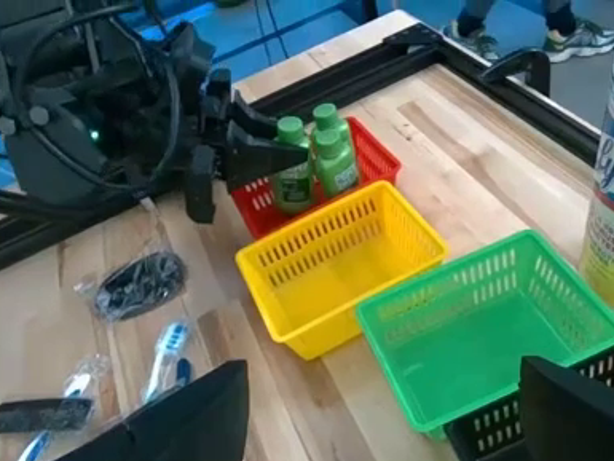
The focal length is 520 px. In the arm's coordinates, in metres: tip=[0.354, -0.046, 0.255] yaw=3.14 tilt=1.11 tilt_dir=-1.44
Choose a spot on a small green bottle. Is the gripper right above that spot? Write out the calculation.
Small green bottle: at (335, 160)
Spot straight below the gripper: below the image
Offset right in the image ~ -0.066 m
Offset up in the image ~ 0.344 m
Image right, in the arm's axes = (cos(yaw), sin(yaw)) = (cos(3.14), sin(3.14)) = (-1.000, 0.002)
Image up, in the arm's axes = (-sin(yaw), cos(yaw)) = (-0.002, -1.000)
Move = offset right * image right + offset up * image up = -0.066 * (-1.000, 0.002) + 0.344 * (-0.002, -1.000) = (0.065, -0.344) m
New position = tip + move = (0.354, -0.046) + (0.065, -0.344) = (0.419, -0.390) m
Length of the move = sqrt(0.065**2 + (-0.344)**2) = 0.350 m
Lined up (within 0.02 m)? 0.350 >= 0.02, so no
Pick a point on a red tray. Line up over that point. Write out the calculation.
Red tray: at (377, 160)
Spot straight below the gripper: below the image
Offset right in the image ~ -0.034 m
Offset up in the image ~ 0.386 m
Image right, in the arm's axes = (cos(yaw), sin(yaw)) = (cos(3.14), sin(3.14)) = (-1.000, 0.002)
Image up, in the arm's axes = (-sin(yaw), cos(yaw)) = (-0.002, -1.000)
Move = offset right * image right + offset up * image up = -0.034 * (-1.000, 0.002) + 0.386 * (-0.002, -1.000) = (0.033, -0.386) m
New position = tip + move = (0.354, -0.046) + (0.033, -0.386) = (0.387, -0.432) m
Length of the move = sqrt(0.033**2 + (-0.386)**2) = 0.387 m
Already lined up (within 0.02 m)? 0.387 >= 0.02, so no
